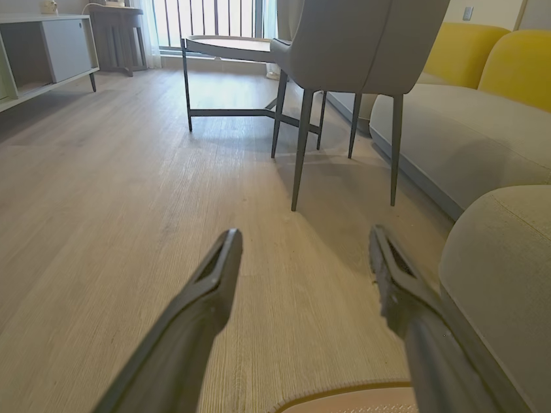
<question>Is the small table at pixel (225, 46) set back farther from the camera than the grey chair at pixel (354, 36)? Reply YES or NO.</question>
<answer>YES</answer>
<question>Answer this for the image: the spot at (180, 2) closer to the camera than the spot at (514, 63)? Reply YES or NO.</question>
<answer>NO</answer>
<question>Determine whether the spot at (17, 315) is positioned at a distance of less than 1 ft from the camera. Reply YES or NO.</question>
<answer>NO</answer>
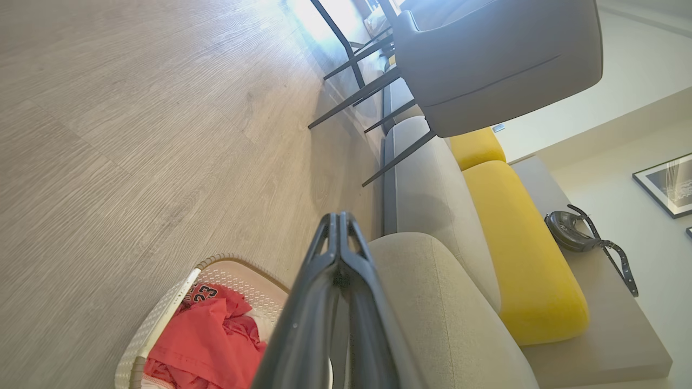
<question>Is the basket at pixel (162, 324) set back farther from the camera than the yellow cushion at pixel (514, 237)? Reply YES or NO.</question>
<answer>NO</answer>
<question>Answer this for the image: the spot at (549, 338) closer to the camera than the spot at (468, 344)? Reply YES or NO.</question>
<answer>NO</answer>
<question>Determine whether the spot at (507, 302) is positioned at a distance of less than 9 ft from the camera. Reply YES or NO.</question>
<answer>YES</answer>
